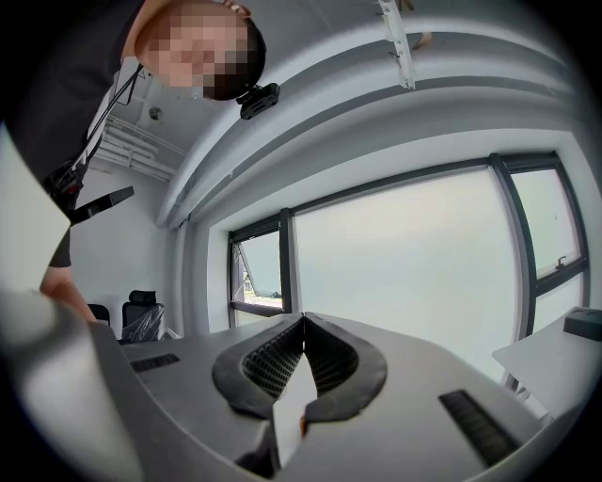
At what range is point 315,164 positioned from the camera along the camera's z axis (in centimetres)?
76.3

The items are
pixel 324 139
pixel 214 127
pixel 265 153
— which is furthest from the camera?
pixel 265 153

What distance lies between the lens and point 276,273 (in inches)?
55.92

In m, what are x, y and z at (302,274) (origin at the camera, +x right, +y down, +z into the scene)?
(-0.011, 0.258, 1.108)

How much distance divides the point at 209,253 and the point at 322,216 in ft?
4.071

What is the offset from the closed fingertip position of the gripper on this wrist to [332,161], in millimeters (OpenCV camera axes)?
(163, -490, 600)

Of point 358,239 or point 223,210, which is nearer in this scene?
point 358,239

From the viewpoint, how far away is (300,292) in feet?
3.549

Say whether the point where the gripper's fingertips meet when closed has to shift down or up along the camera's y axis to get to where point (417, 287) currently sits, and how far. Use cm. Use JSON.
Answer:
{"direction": "down", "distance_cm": 21.7}

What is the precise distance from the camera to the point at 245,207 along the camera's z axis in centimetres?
107.6

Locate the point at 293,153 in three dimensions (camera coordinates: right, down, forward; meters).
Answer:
(-0.072, -0.587, 0.861)

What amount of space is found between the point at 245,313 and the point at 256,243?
786 millimetres

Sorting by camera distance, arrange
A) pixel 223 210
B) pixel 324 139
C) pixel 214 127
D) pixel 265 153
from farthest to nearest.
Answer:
pixel 223 210, pixel 265 153, pixel 324 139, pixel 214 127

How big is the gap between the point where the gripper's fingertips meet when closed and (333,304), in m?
0.950

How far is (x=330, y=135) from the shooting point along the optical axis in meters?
0.722

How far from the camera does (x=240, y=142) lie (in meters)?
0.697

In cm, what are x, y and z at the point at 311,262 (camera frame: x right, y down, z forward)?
(6.1, 15.6, 107.7)

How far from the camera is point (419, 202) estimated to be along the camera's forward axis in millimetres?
730

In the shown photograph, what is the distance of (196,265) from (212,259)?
0.393 metres

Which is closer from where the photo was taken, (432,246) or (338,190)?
(432,246)

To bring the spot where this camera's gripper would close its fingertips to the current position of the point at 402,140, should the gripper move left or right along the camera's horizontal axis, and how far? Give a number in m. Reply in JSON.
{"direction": "right", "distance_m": 0.478}

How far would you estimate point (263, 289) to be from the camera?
61.29 inches

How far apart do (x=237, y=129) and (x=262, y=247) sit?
108.3 centimetres

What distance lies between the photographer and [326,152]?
28.81 inches

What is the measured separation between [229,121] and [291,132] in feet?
1.188

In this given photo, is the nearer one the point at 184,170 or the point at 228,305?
the point at 184,170

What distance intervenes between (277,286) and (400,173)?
1.425m
